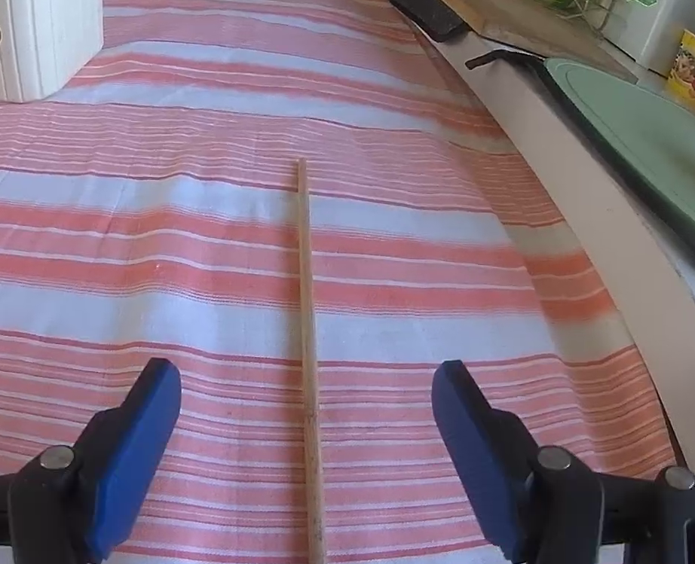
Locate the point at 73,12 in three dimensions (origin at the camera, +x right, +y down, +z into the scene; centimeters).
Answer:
(-19.8, -19.5, 25.2)

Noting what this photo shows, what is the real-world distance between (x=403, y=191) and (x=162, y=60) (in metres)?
0.23

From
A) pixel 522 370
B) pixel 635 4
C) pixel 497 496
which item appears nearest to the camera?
pixel 497 496

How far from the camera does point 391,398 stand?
7.31 inches

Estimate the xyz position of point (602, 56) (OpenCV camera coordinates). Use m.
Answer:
(0.303, -0.250, 0.429)

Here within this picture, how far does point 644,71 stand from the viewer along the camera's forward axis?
0.59 meters

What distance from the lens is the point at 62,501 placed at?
6.0 centimetres

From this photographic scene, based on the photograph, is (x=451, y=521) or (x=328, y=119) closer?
(x=451, y=521)

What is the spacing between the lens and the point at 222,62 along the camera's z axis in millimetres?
340

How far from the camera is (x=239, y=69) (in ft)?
1.10

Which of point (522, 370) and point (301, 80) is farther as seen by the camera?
point (301, 80)

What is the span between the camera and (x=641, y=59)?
60.5 centimetres

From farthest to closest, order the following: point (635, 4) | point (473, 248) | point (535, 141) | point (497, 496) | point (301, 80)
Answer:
point (635, 4)
point (301, 80)
point (535, 141)
point (473, 248)
point (497, 496)

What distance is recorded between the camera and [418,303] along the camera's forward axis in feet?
0.73

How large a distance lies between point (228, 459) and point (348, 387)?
0.186 feet

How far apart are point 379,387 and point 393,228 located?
99 millimetres

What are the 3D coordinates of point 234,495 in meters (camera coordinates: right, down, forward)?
(-0.037, 0.074, 0.144)

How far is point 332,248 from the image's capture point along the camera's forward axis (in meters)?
0.23

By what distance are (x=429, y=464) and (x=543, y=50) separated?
38.7 centimetres

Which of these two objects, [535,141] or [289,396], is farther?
[535,141]

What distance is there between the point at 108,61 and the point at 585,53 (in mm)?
465

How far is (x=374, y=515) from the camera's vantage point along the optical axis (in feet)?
0.50

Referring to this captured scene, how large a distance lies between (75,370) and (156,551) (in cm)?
7.8
